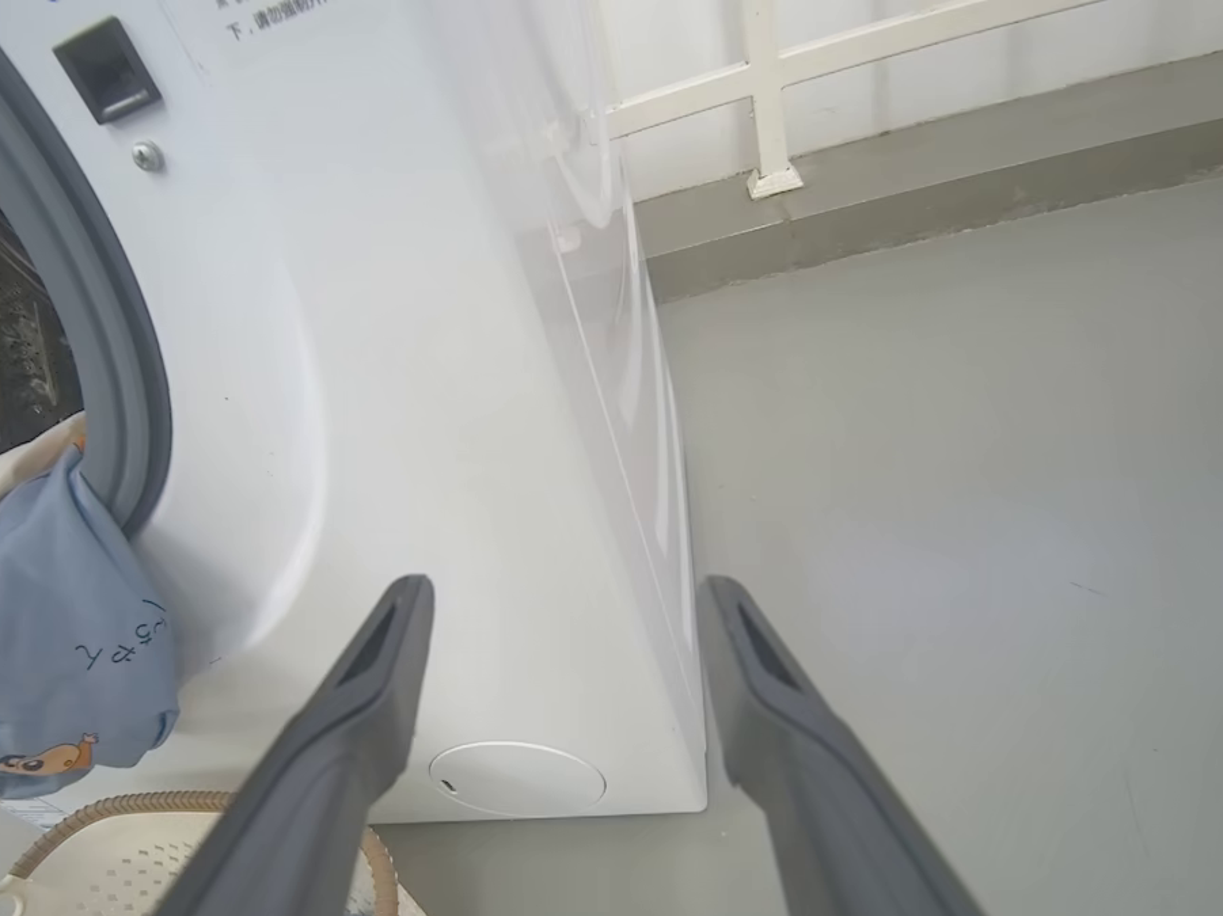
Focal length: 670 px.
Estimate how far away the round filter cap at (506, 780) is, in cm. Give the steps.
Actual span ~ 10.3 cm
Opposite edges: (430, 780), (604, 780)
Span in pixels = 604 - 430 = 174 px
Distance from the camera = focal length * actual span / span in pixels = 670 * 10.3 / 174 = 39.7 cm
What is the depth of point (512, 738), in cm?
34.9
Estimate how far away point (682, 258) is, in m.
0.850
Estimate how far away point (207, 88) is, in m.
0.158
